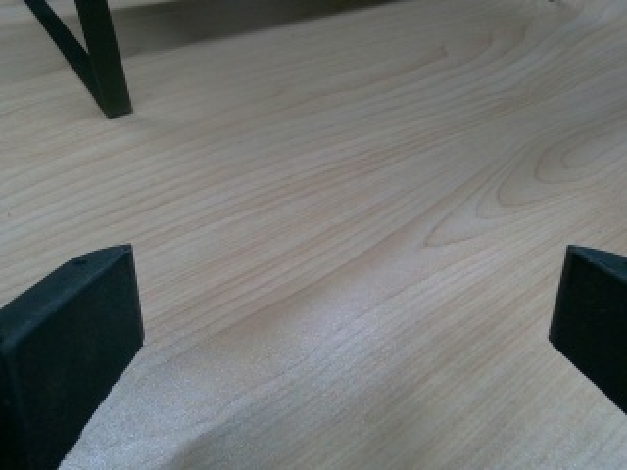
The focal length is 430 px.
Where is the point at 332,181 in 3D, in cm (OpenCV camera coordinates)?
(0.7, -2.0, 16.1)

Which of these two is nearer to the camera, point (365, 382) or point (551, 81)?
point (365, 382)

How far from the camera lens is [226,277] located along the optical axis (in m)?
0.128

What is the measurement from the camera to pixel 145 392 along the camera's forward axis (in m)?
0.102

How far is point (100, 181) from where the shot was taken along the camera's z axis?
0.151 meters

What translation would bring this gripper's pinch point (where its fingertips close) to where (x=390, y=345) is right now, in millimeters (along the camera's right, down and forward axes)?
(15, 23, 3)

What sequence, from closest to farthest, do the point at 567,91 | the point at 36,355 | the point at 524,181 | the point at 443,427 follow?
the point at 36,355
the point at 443,427
the point at 524,181
the point at 567,91

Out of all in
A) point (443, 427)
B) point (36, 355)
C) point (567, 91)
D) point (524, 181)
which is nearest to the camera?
point (36, 355)

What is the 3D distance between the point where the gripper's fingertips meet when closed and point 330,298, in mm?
16

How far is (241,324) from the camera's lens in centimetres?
11.7

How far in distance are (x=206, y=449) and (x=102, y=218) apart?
0.083m

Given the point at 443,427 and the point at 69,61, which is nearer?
the point at 443,427

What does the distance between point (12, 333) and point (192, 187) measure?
10.3 centimetres

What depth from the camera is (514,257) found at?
14.2cm

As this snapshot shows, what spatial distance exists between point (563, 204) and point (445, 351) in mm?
85

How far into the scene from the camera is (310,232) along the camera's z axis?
14.2 cm

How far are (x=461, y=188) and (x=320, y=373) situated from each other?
93mm

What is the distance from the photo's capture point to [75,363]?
0.064 m

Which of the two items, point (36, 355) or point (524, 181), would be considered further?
point (524, 181)

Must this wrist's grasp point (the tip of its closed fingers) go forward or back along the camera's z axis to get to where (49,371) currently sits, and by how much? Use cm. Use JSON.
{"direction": "back", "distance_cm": 5.5}

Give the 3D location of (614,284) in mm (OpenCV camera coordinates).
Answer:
(51, 8, 73)

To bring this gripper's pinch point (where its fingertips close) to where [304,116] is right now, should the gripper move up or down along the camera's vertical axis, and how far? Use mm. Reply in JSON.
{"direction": "up", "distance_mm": 60}

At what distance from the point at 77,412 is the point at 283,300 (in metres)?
0.066

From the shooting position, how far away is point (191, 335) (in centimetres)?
11.4

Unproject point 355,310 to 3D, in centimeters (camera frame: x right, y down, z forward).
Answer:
(1.2, 2.2, 12.3)

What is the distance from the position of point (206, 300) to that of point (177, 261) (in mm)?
18

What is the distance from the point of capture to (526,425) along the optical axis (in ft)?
0.343
